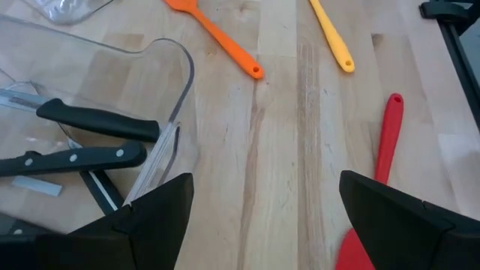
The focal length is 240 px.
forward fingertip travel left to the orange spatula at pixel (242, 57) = 18.4 centimetres.
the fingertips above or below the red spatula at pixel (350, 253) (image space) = Above.
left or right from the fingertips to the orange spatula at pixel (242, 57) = Left.
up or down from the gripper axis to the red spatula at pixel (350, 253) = Down.
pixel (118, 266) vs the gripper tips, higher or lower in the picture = Lower.
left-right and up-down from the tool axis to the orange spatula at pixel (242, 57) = 1.0 centimetres to the left, 4.7 centimetres up.
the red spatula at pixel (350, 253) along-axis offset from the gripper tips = 4.3 centimetres.
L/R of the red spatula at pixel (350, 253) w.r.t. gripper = Right.
